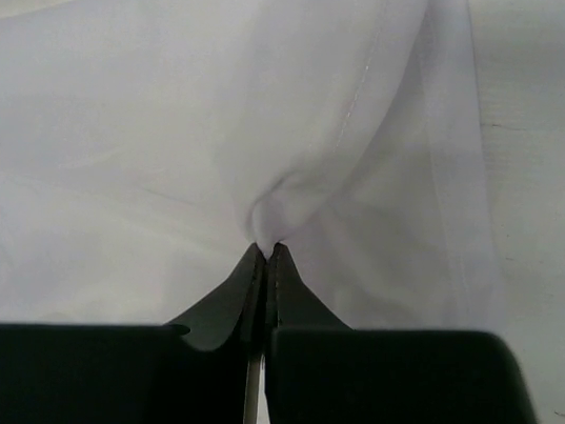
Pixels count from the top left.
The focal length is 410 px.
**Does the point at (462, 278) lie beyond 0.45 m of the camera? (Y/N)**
N

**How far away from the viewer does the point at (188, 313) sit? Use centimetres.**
8.5 cm or so.

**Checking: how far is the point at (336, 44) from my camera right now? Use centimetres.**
Roughly 15.2 cm from the viewpoint.

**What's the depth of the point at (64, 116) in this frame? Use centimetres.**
About 20.2 cm from the camera.

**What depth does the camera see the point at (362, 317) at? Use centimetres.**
Somewhere near 20.4 cm.

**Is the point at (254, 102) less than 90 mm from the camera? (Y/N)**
N

